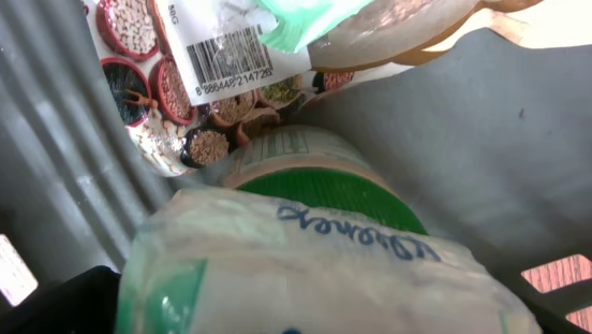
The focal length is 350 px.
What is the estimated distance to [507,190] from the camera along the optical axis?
156 millimetres

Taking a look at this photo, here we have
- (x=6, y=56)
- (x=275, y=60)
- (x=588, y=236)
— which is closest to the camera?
(x=275, y=60)

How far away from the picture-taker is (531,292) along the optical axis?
139 mm

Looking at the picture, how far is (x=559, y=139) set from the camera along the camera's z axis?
0.151 m

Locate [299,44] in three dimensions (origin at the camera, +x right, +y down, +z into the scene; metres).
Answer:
(0.001, -0.027, 0.076)

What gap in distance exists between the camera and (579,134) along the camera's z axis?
15.1 centimetres

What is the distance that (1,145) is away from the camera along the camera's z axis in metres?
0.132

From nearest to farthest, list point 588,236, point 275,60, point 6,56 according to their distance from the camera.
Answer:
point 275,60 → point 6,56 → point 588,236

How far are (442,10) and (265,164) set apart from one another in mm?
73

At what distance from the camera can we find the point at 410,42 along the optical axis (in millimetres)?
111

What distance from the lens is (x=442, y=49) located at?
0.409 ft

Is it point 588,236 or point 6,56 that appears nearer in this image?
point 6,56

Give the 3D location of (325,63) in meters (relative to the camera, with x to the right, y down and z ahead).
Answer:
(0.009, -0.031, 0.103)

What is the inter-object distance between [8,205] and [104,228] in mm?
36

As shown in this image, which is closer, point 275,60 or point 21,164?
point 275,60

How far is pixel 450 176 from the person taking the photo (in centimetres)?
15.3

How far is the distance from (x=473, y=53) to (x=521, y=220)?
80 millimetres

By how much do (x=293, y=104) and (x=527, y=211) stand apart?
121 millimetres

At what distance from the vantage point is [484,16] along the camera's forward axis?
12.4 centimetres

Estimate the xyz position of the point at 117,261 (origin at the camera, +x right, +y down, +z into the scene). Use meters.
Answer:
(-0.081, 0.043, 0.155)

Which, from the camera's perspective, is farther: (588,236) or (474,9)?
(588,236)

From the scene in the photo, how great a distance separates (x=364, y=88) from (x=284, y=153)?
2.22 inches

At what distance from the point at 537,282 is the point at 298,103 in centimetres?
12.1
